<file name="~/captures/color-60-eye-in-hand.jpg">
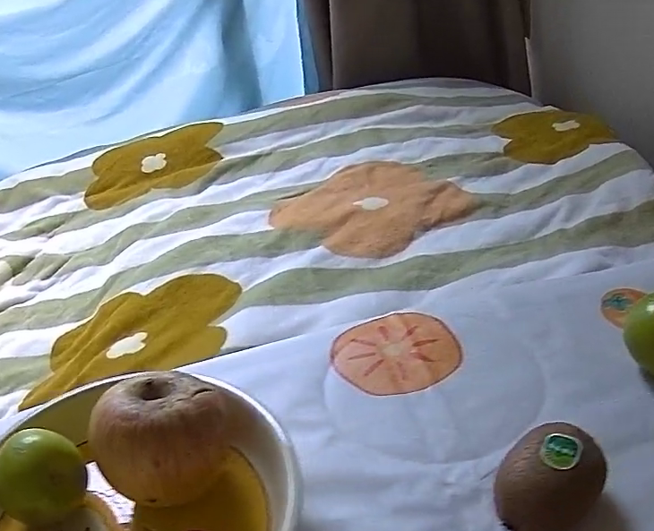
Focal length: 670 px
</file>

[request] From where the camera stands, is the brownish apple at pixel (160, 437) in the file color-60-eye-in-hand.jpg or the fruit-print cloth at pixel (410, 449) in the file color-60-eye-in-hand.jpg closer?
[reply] The brownish apple.
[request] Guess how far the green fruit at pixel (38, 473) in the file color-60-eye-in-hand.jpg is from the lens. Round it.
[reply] Roughly 31 centimetres.
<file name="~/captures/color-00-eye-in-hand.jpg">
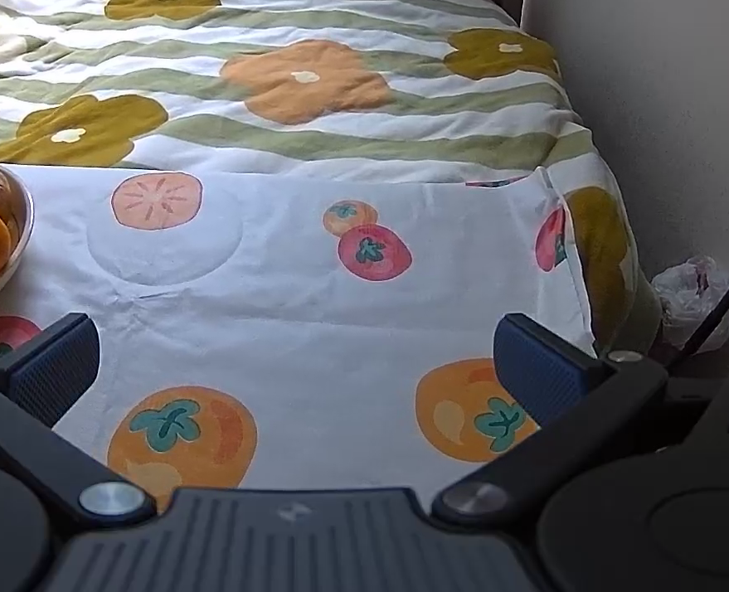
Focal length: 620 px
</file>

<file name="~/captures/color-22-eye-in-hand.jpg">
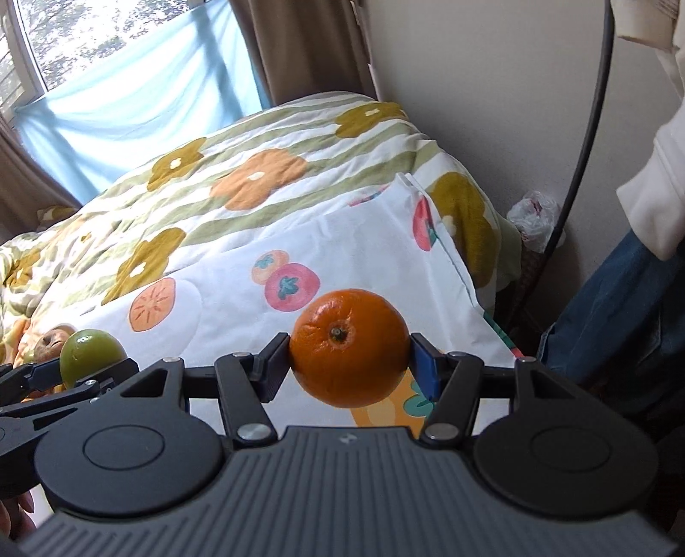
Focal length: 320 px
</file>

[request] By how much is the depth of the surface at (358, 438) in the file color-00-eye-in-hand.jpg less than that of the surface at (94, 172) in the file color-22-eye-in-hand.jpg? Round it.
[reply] 85 centimetres.
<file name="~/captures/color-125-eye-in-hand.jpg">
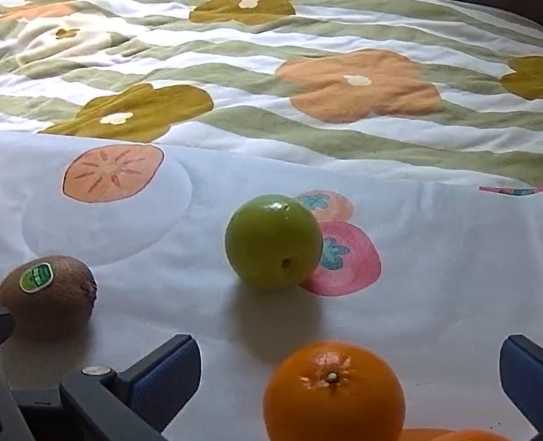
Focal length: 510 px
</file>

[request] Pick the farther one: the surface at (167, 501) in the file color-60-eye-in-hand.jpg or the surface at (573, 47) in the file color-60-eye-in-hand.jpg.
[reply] The surface at (573, 47) in the file color-60-eye-in-hand.jpg.
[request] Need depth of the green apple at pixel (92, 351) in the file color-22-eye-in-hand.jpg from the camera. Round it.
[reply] Roughly 14 centimetres.
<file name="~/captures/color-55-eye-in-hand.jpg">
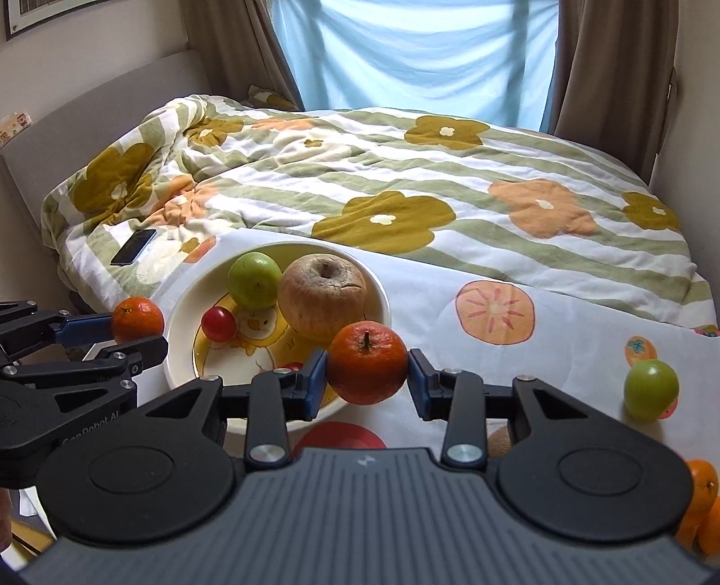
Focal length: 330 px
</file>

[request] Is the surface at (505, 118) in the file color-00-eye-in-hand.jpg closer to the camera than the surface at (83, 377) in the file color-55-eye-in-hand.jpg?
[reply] No.
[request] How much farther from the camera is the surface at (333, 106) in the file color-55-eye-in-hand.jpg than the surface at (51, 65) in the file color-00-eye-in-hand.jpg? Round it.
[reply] 51 centimetres.
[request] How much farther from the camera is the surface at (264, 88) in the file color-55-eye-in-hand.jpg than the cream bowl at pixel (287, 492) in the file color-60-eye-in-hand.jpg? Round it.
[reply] 118 centimetres.
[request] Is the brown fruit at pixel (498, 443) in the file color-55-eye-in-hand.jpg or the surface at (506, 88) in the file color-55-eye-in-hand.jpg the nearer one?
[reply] The brown fruit at pixel (498, 443) in the file color-55-eye-in-hand.jpg.
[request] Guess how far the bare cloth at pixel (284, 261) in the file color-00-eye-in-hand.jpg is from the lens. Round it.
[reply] Roughly 49 centimetres.
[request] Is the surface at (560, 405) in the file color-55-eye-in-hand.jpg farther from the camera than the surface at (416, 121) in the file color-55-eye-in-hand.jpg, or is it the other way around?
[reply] The surface at (416, 121) in the file color-55-eye-in-hand.jpg.
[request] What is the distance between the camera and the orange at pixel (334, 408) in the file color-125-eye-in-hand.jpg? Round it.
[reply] Roughly 19 centimetres.
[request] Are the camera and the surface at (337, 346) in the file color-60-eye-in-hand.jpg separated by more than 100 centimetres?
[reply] No.
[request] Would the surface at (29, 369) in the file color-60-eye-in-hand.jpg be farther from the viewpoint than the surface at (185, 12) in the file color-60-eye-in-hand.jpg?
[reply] No.
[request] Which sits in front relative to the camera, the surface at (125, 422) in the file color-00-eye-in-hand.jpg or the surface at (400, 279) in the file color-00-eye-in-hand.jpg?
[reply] The surface at (125, 422) in the file color-00-eye-in-hand.jpg.
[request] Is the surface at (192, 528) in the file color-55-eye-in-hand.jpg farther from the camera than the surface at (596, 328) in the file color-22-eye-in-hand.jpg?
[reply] No.
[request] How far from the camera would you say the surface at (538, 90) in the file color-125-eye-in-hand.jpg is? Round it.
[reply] Roughly 81 centimetres.
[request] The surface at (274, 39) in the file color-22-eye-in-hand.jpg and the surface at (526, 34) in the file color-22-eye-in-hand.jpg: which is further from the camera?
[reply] The surface at (274, 39) in the file color-22-eye-in-hand.jpg.
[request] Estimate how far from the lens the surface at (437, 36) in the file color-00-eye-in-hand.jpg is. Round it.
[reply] Roughly 116 centimetres.
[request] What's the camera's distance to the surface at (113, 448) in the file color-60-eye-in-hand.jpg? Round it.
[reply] Roughly 29 centimetres.
